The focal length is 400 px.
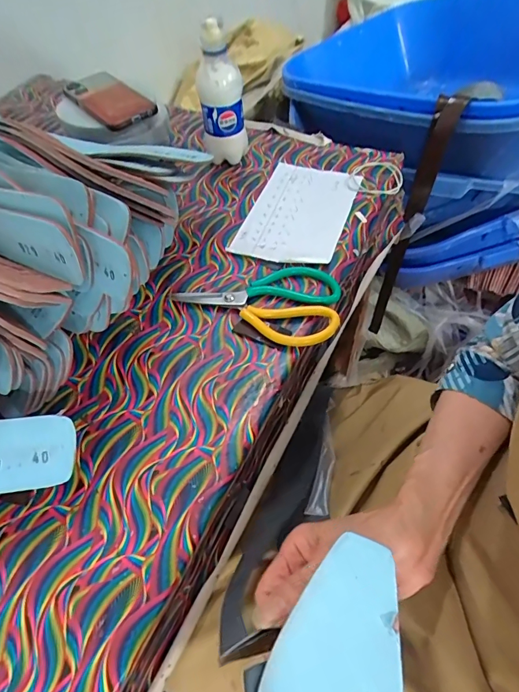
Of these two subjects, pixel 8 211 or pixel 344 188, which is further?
pixel 344 188

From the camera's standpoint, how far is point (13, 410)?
36.4cm

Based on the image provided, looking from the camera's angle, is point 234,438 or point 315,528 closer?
point 315,528

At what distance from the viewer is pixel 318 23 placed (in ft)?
5.707

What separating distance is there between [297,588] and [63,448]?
204mm

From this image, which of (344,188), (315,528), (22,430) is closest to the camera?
(315,528)

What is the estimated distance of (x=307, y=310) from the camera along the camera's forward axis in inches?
17.21

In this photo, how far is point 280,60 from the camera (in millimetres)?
943

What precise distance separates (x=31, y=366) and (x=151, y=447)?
12.7 centimetres

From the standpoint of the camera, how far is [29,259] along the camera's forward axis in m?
0.331

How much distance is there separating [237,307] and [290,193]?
8.36 inches

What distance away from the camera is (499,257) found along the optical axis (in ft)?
2.515

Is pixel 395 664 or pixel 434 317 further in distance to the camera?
pixel 434 317

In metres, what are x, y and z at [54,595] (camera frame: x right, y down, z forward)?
(-0.155, 0.189, 0.306)

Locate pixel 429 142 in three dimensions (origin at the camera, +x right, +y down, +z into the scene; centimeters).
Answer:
(24.5, -29.4, 58.3)

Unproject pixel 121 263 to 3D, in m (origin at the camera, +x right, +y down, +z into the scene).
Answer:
(-0.111, -0.066, 0.323)

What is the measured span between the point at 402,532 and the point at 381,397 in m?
0.266

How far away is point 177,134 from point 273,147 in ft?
0.540

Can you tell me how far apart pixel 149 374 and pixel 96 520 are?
142 mm

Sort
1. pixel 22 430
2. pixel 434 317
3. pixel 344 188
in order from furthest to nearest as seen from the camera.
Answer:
pixel 434 317
pixel 344 188
pixel 22 430

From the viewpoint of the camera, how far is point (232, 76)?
511 mm

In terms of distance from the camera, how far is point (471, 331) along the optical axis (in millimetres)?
1012

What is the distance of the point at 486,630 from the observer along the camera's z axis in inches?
12.43
